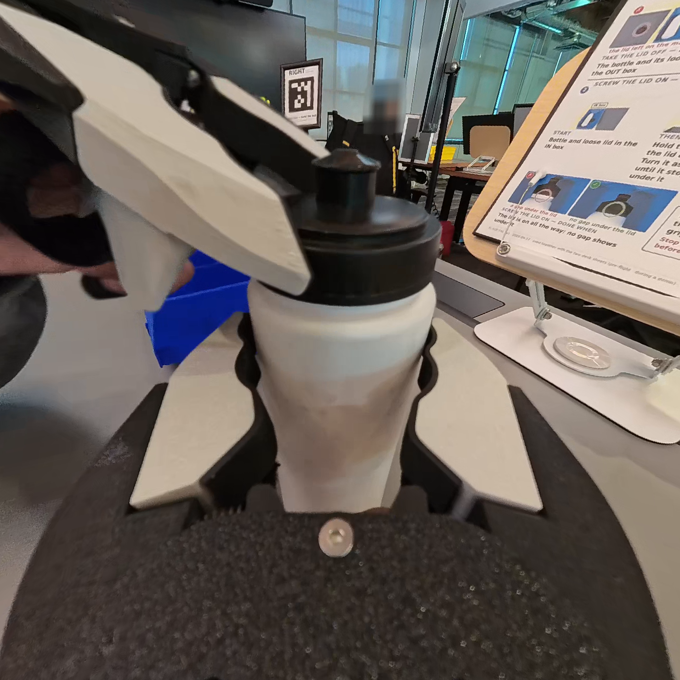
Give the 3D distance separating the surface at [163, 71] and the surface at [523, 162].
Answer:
36.5 centimetres
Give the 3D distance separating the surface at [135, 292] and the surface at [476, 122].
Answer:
295.8 centimetres
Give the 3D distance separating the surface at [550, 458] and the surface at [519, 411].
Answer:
1.5 centimetres
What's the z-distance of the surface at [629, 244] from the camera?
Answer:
25.0 centimetres
